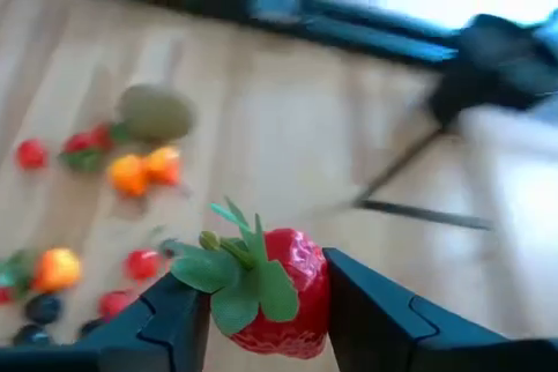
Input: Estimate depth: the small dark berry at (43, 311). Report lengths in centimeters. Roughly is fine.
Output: Roughly 26 centimeters.
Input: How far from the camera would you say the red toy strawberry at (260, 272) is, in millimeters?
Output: The red toy strawberry at (260, 272) sits about 88 millimeters away.
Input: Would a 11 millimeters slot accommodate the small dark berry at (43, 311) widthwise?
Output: nope
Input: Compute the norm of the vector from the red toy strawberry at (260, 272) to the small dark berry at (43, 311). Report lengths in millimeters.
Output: Best guess: 229 millimeters.
